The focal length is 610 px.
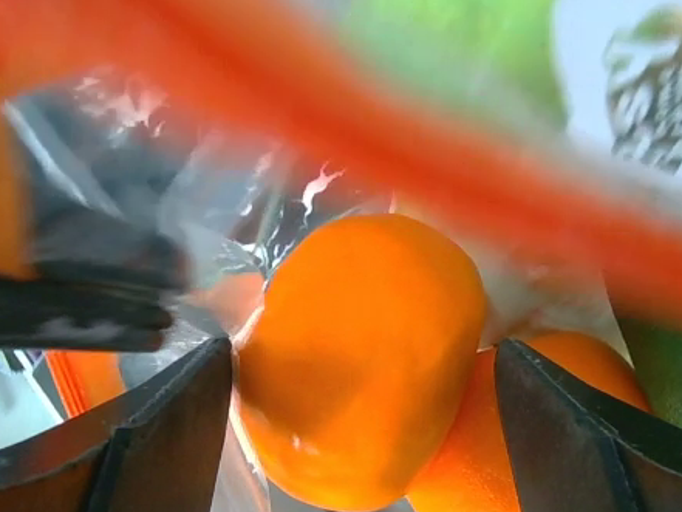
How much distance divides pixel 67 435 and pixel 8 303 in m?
0.04

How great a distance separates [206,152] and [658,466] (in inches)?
12.23

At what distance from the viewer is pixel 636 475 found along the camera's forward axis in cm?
7.2

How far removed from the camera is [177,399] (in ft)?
0.36

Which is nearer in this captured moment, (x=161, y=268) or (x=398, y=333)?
(x=161, y=268)

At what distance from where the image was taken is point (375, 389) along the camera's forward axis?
141mm

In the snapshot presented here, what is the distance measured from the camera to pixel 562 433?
9.8cm

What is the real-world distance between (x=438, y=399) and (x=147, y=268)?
0.10 meters

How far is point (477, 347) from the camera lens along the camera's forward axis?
6.34 inches

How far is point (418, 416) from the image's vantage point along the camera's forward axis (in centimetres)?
14.3

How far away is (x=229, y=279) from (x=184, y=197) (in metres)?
0.06

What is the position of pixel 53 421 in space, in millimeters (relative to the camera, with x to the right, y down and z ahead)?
(-195, 112, 414)

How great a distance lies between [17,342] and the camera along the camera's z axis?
59mm

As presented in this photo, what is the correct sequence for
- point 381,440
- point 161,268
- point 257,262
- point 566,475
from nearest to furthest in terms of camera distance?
point 161,268, point 566,475, point 381,440, point 257,262

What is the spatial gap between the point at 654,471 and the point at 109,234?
68 mm

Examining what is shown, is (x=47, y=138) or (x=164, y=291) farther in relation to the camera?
(x=47, y=138)

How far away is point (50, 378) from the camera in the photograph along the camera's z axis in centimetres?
41.0

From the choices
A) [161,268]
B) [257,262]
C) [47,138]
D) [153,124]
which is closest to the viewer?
[161,268]

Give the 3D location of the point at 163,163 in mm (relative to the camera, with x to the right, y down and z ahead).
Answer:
(-104, -54, 361)

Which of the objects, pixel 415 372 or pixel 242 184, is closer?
pixel 415 372

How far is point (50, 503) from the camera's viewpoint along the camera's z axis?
6.6 centimetres

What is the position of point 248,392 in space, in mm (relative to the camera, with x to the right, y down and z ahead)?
(-23, 34, 152)
